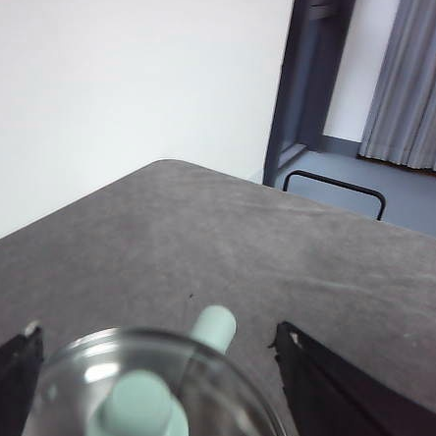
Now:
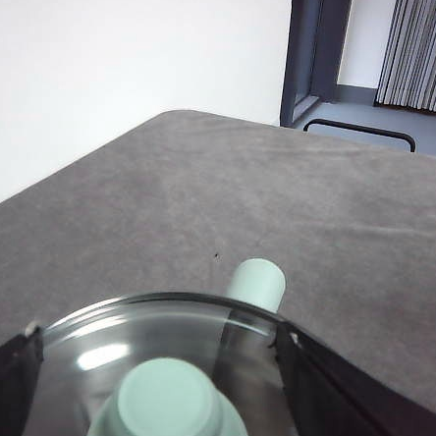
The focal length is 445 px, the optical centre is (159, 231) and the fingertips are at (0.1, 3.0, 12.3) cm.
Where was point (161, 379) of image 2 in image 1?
[141, 384]
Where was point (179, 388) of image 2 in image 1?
[151, 392]
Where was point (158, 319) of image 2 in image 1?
[140, 350]
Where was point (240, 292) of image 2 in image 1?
[200, 332]
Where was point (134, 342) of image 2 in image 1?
[122, 365]
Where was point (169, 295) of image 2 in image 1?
[149, 330]
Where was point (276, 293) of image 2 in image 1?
[227, 336]
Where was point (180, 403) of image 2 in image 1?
[150, 401]
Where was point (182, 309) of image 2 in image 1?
[157, 344]
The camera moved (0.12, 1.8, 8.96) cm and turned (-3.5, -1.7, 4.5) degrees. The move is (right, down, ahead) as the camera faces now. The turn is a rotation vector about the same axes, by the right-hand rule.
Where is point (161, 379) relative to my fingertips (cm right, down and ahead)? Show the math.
In image 1: (141, 384)
Lens distortion: small
Without the rotation = (141, 384) rotated by (3.5, 1.7, -4.5) degrees = (165, 355)
Shift in y = 355 - 379 = -24 px
Pixels from centre = 355 - 231 = 124 px
Depth = (focal length × move down - pixels from centre × move ahead) / shift = (445 × 1.8 - 124 × 8.96) / (-24) = (801 - 1111.04) / (-24) = -310.04 / (-24) = 12.9 cm
Right of the camera = (x - centre x) × depth / focal length = (161 - 159) × 12.9 / 445 = 0.1 cm
Down from the camera = (y - centre y) × depth / focal length = (379 - 231) × 12.9 / 445 = 4.3 cm
Offset = (right, down, depth) - fingertips = (0.1, 4.3, 12.9) - (0.1, 3.0, 12.3) = (0.0, 1.3, 0.6) cm
Is that point where the fingertips would close? maybe
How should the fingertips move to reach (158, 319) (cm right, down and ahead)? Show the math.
In image 1: (140, 350)
Lens distortion: small
Without the rotation = (140, 350) rotated by (3.5, 1.7, -4.5) degrees = (162, 322)
Shift in x = 162 - 158 = 4 px, too small to triangulate
Estimated depth ≈ 20.3 cm
Right of the camera = (x - centre x) × depth / focal length = (158 - 159) × 20.3 / 445 = 0.0 cm
Down from the camera = (y - centre y) × depth / focal length = (319 - 231) × 20.3 / 445 = 4.0 cm
Offset = (right, down, depth) - fingertips = (0.0, 4.0, 20.3) - (0.1, 3.0, 12.3) = (-0.1, 1.0, 8.0) cm
Is that point where the fingertips would close? no
